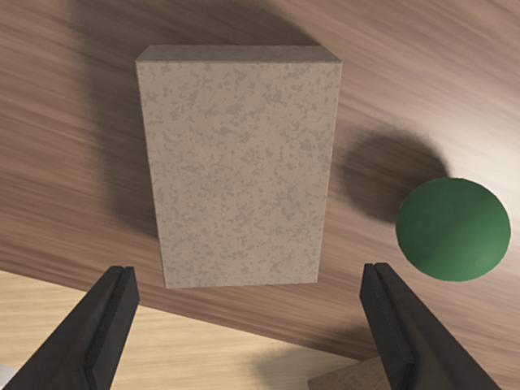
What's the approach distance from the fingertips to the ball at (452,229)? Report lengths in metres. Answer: approximately 0.099 metres
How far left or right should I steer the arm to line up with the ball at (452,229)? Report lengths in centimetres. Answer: right 11.5 centimetres
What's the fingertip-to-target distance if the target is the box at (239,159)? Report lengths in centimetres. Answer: approximately 10.6 centimetres
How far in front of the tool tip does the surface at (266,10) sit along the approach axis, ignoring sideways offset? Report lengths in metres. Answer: approximately 0.150 metres
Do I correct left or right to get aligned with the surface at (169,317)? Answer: left
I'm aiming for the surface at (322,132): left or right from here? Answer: right
